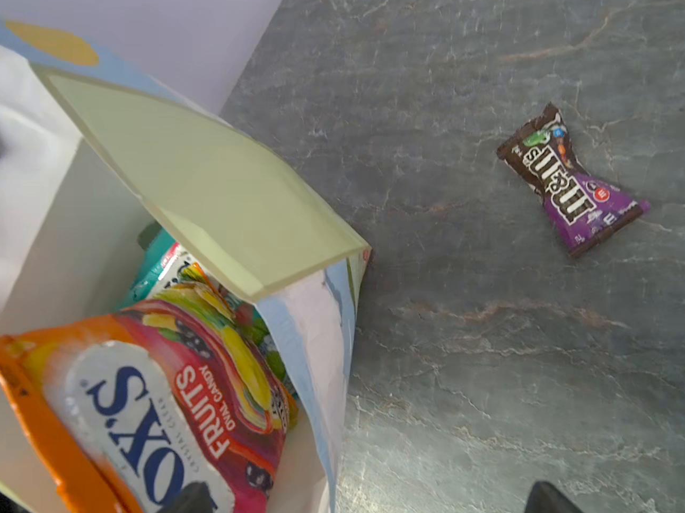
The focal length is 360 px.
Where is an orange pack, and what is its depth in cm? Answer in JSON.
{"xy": [151, 404], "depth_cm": 14.6}
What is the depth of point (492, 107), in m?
0.37
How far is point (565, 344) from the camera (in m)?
0.28
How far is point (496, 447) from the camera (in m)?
0.28
